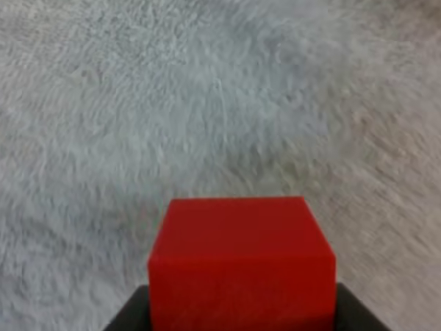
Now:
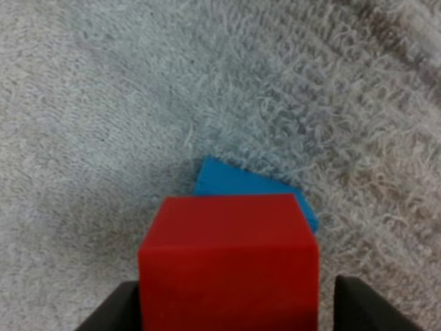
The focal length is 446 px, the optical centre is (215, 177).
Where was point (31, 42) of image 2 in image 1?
out of view
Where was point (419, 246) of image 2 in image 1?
out of view
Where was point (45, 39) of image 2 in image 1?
out of view
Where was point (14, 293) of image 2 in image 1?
out of view
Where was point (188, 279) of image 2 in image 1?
moved
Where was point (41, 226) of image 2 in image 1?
out of view
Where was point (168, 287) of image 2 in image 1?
moved
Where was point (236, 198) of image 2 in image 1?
moved
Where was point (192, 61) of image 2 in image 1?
out of view
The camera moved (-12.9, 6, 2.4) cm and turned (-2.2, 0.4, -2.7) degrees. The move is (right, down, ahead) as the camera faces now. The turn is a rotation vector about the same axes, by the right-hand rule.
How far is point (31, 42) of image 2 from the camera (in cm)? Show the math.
Match in image 1: out of view, so can't triangulate
Estimated depth ~ 15.8 cm
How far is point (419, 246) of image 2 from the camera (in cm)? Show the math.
Match in image 1: out of view, so can't triangulate
Estimated depth ~ 18.0 cm
